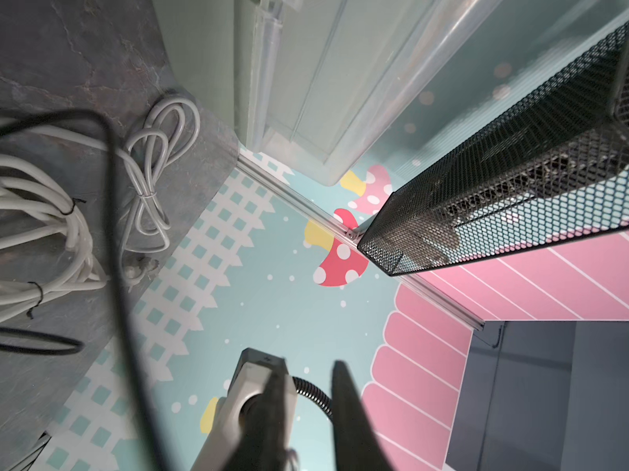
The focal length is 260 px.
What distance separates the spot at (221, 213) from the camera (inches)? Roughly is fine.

About 30 in.

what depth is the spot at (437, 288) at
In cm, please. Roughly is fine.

About 90 cm from the camera.

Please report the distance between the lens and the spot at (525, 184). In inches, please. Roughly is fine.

Approximately 9 in.

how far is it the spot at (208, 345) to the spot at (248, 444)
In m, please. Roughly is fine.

The distance is about 0.70 m.

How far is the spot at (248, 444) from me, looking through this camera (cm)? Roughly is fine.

Looks like 6 cm.

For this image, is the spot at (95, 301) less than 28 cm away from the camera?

No.

